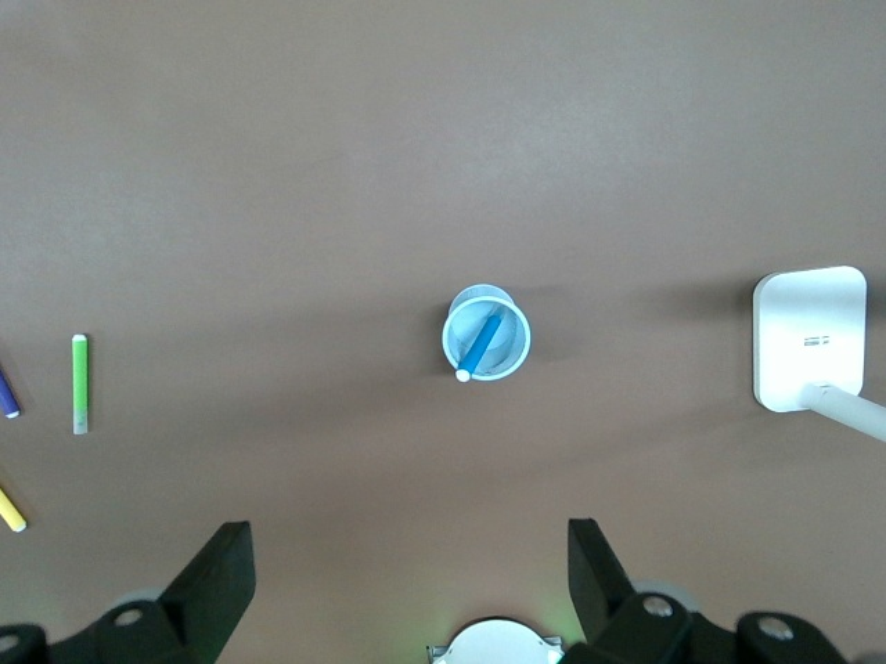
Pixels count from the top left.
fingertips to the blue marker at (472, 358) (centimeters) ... 40.0
